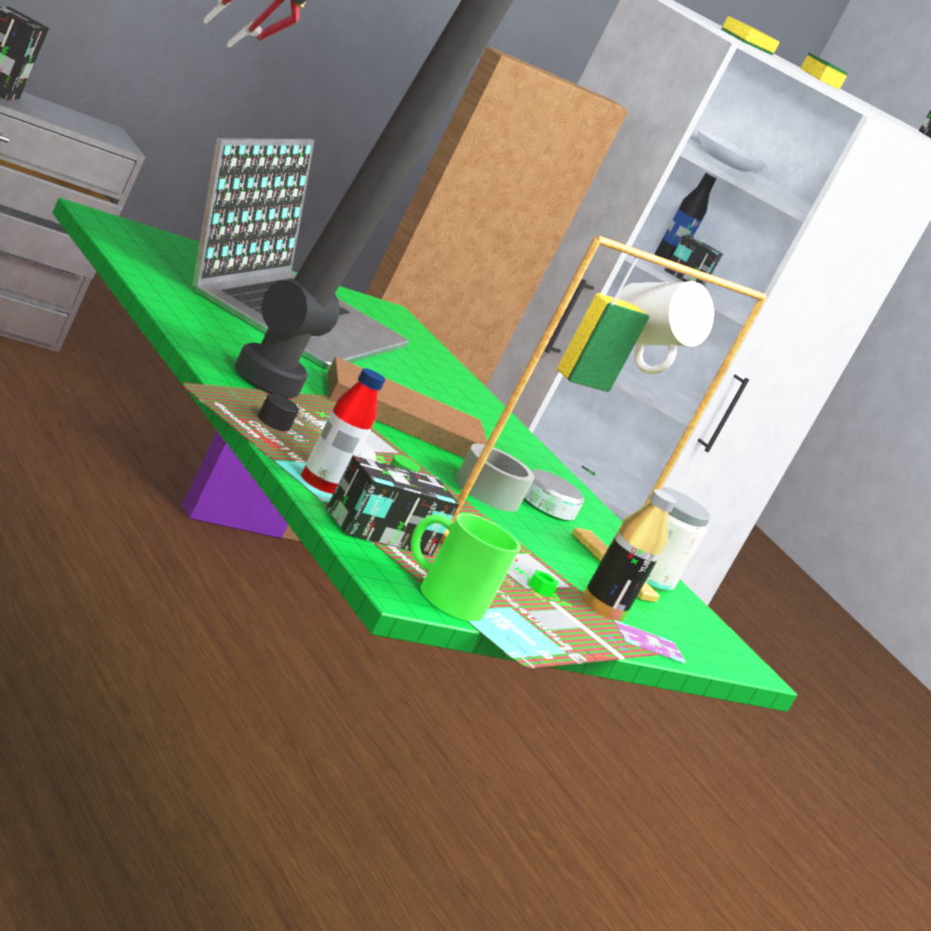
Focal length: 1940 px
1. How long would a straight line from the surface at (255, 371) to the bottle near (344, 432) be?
29 cm
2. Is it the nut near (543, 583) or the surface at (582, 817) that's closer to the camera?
The nut near (543, 583)
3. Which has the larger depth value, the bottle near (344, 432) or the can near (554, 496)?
The can
